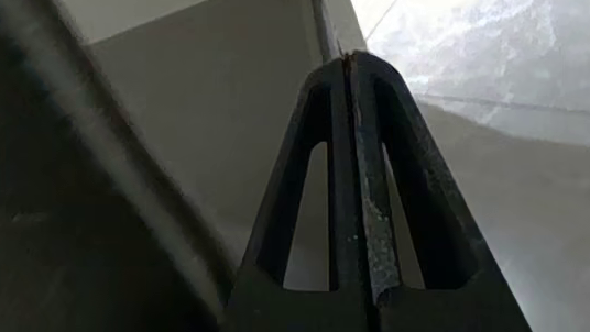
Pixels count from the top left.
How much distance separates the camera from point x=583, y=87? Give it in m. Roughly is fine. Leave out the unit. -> 1.16
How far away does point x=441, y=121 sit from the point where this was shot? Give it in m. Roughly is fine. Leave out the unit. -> 1.20
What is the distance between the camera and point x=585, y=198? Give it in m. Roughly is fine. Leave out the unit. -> 1.00
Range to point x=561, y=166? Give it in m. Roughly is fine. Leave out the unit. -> 1.06
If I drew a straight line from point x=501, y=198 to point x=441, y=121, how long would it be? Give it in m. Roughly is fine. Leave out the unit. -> 0.20
